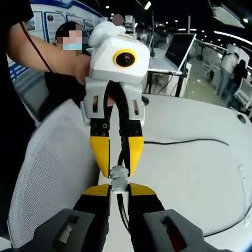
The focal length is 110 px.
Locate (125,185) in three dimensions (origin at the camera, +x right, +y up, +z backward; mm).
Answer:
(1, -63, -107)

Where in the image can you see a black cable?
(123, 213)

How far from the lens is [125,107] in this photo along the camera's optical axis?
0.486 ft

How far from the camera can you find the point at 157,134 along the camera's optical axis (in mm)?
389

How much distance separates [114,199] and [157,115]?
0.36m

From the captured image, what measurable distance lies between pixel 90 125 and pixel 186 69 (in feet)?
2.40

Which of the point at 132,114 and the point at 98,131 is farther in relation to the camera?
the point at 132,114

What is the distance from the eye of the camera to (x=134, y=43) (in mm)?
101

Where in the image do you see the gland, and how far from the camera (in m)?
(118,176), 0.112 m

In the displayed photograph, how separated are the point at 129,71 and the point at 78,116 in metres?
0.24

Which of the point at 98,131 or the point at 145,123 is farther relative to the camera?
the point at 145,123

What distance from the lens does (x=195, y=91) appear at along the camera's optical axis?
2.42 metres

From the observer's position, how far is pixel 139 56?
11.4 cm

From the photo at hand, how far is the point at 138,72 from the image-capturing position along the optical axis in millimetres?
136

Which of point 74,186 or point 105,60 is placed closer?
point 105,60

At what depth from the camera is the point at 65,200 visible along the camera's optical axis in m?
0.20

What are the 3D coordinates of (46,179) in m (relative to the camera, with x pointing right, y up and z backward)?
(-0.177, -0.120, -0.180)

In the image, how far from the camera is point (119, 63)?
0.12m

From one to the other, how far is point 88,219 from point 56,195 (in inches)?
8.97
